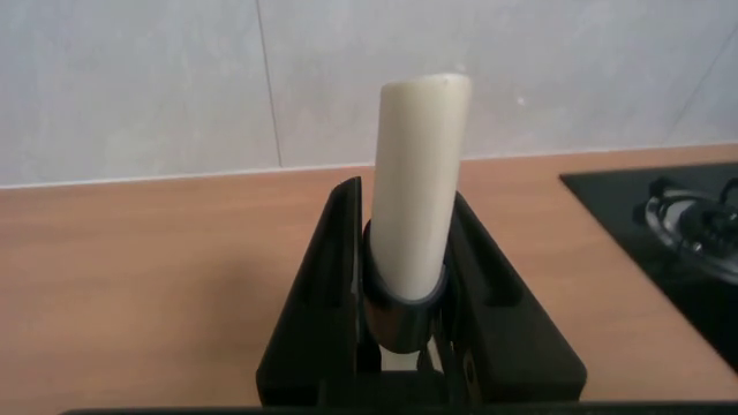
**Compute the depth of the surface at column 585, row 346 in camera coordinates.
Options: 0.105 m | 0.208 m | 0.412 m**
0.412 m

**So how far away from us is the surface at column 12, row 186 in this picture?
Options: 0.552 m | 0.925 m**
0.552 m

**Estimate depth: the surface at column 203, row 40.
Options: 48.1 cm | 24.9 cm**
48.1 cm

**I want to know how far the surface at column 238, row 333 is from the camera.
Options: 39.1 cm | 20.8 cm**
39.1 cm

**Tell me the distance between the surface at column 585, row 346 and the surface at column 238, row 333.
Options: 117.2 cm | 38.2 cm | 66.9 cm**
38.2 cm

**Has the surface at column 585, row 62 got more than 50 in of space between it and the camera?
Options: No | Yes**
No

